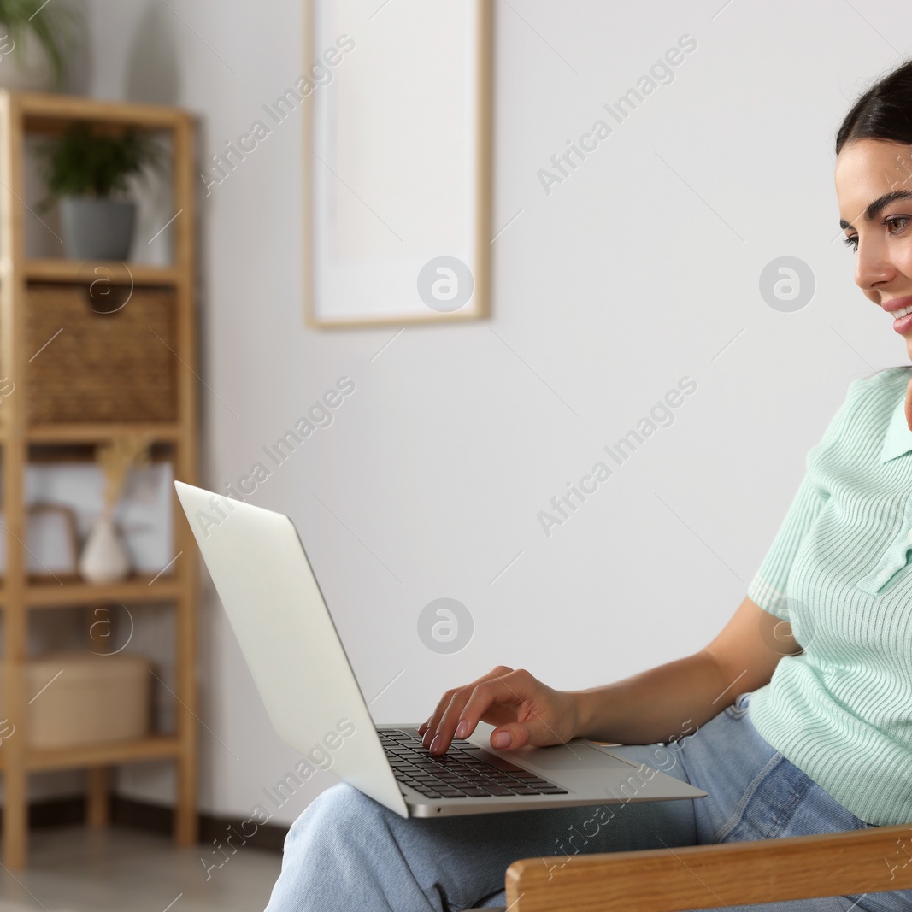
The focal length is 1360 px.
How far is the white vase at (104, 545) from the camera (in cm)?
323.6
